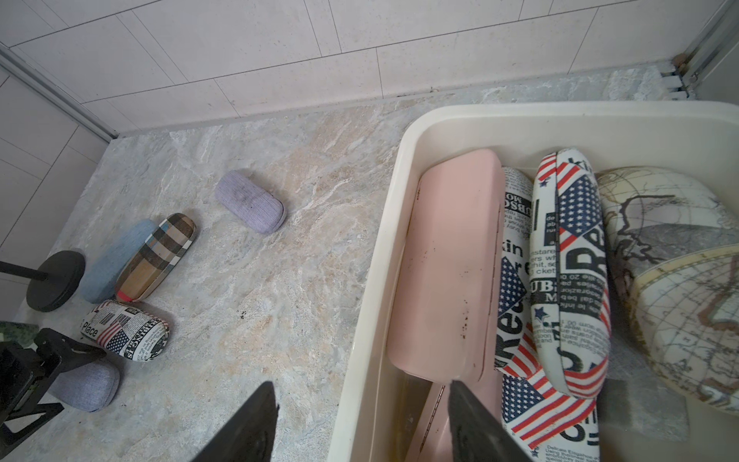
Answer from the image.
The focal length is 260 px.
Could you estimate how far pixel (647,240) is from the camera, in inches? approximately 6.4 in
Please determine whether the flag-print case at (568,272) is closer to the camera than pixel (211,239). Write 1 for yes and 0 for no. 1
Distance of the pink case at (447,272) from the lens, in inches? approximately 7.1 in
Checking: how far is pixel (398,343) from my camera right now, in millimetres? approximately 186 mm
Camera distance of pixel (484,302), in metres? approximately 0.161 m
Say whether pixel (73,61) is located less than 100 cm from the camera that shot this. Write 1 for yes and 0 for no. 1
